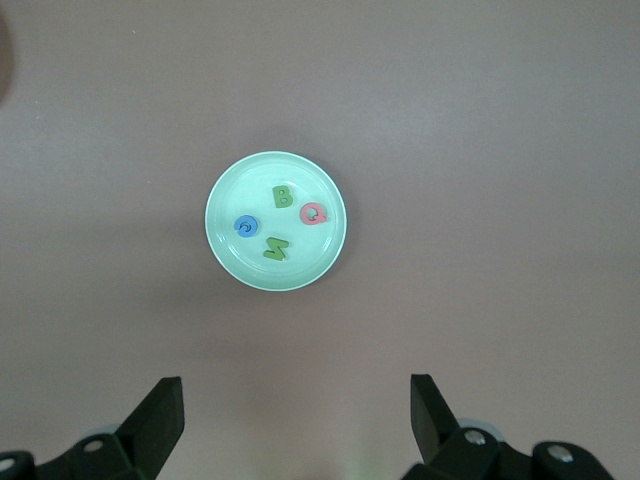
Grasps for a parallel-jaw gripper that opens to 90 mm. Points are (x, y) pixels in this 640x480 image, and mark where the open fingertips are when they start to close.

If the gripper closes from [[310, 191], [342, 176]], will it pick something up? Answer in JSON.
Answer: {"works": true}

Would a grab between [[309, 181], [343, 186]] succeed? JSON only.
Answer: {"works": false, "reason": "slips"}

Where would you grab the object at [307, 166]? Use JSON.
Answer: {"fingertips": [[203, 225], [232, 224]]}

